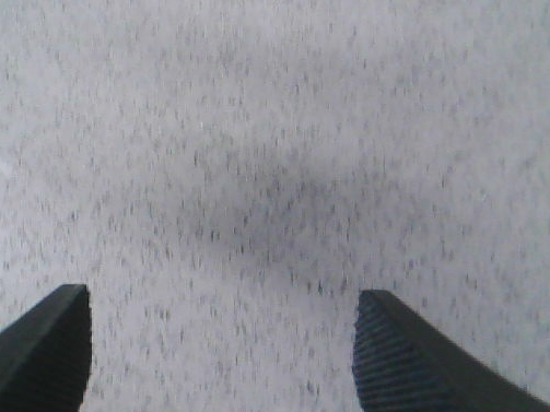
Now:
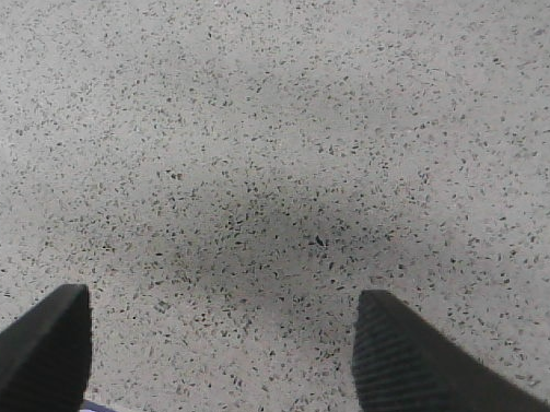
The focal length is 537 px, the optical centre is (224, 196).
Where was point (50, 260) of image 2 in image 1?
hidden
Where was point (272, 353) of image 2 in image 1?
out of view
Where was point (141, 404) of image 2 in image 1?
out of view
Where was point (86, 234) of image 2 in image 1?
hidden
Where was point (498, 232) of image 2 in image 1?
hidden
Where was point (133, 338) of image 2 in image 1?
out of view
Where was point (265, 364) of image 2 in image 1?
out of view
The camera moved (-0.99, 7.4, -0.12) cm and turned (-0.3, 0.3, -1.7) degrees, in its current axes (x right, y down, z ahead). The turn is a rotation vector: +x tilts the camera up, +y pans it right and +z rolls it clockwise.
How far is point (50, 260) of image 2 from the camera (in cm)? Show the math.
Same point in image 1: hidden, so can't triangulate
Estimated depth ~ 28.3 cm
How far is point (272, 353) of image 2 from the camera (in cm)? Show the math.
Same point in image 1: out of view, so can't triangulate
Estimated depth ~ 25.0 cm
